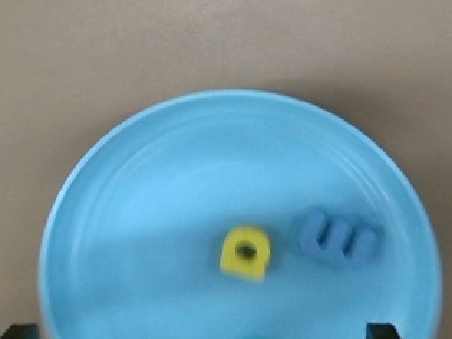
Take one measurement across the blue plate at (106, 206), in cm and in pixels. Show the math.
Actual size ≈ 19.6 cm
Edge pixels: (39, 277), (441, 277)
Size in pixels = 441 - 39 = 402 px
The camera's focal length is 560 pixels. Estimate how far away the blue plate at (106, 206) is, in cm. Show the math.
Depth = focal length × actual size / size in pixels = 560 × 19.6 / 402 = 27.3 cm
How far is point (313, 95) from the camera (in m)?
0.28
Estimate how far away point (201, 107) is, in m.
0.27
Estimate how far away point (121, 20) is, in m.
0.28
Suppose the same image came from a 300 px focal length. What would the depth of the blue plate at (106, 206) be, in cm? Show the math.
Depth = focal length × actual size / size in pixels = 300 × 19.6 / 402 = 14.6 cm
